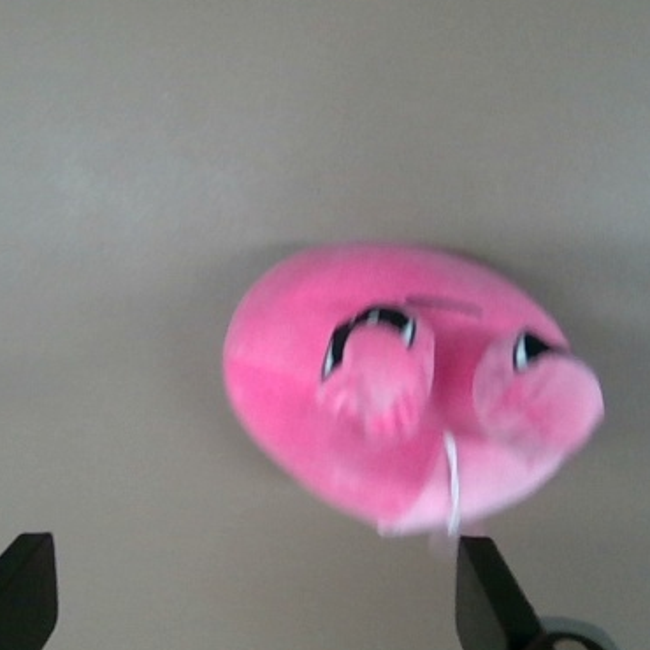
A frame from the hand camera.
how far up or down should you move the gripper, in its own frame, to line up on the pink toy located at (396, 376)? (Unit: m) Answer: 0.031 up
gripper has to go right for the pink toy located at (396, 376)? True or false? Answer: true
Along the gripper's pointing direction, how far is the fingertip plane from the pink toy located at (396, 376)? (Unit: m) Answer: 0.100
